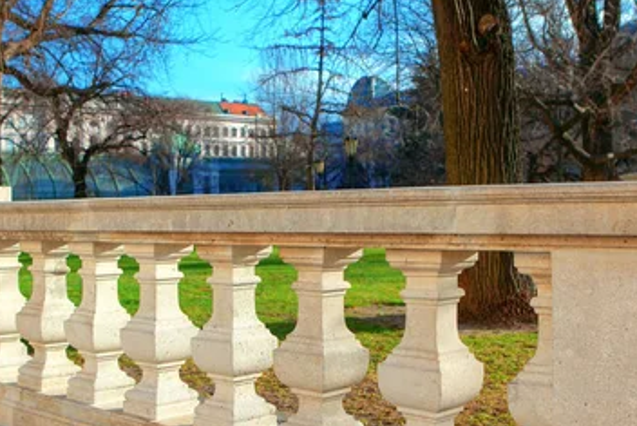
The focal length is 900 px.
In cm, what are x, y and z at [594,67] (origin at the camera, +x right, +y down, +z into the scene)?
(485, -255, 1600)

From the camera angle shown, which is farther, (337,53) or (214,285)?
(337,53)

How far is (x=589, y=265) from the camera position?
102 inches

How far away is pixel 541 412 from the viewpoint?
2761 millimetres

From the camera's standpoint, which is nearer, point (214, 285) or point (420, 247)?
point (420, 247)

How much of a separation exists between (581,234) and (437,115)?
21362mm

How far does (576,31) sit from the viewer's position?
58.0 ft

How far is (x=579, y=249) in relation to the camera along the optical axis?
2609 mm

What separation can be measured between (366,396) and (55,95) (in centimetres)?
1411

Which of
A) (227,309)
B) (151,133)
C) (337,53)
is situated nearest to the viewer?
(227,309)

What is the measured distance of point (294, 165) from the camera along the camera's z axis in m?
46.2

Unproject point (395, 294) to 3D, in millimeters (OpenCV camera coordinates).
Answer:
(1123, 1193, 13156)

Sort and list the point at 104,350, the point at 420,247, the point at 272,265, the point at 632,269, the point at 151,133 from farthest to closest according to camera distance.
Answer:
the point at 151,133 → the point at 272,265 → the point at 104,350 → the point at 420,247 → the point at 632,269

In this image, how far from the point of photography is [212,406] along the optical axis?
372cm

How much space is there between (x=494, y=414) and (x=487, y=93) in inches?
167

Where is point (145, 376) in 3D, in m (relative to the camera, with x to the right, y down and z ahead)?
(-0.79, 0.74, 4.05)

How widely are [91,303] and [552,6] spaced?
53.2 feet

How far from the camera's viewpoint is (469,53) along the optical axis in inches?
357

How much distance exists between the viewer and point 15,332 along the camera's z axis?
5057mm

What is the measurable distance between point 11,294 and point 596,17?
1535 centimetres

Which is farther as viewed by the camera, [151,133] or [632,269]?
[151,133]

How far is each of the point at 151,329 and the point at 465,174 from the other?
582 centimetres

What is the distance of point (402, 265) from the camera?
307 centimetres
